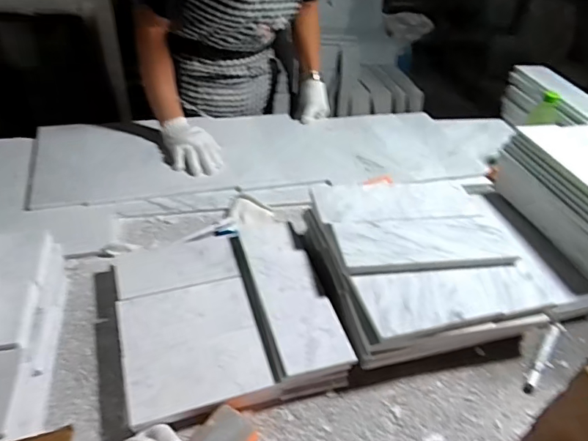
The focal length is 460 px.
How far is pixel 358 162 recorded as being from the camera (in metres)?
1.13

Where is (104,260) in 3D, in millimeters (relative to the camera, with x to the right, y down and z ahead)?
(-337, 71, 826)

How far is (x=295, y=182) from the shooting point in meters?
1.06

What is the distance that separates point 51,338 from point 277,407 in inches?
13.21

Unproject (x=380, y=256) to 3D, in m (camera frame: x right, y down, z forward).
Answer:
(0.137, 0.058, 0.740)

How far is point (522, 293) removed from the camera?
2.402 ft

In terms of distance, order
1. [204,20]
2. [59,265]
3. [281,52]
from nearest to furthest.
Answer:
[59,265]
[204,20]
[281,52]

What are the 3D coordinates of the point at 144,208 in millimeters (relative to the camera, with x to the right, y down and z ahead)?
(-300, -24, 930)

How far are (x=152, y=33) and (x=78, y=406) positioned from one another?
30.47 inches

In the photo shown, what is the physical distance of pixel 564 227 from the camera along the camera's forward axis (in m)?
0.84

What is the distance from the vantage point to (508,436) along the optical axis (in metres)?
0.64

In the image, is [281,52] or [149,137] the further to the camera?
[281,52]

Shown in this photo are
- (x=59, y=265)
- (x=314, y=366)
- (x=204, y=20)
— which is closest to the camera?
(x=314, y=366)

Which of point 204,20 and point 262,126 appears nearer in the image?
point 204,20

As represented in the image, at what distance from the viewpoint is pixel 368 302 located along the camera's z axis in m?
0.69

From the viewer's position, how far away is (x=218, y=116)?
3.977 ft

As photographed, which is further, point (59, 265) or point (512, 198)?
point (512, 198)

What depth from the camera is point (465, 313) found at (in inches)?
27.26

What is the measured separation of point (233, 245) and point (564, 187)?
1.969 ft

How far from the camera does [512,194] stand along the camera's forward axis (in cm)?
94.9

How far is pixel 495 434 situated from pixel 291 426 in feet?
0.93

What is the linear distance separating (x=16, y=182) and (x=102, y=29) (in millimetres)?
1081

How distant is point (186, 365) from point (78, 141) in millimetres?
687
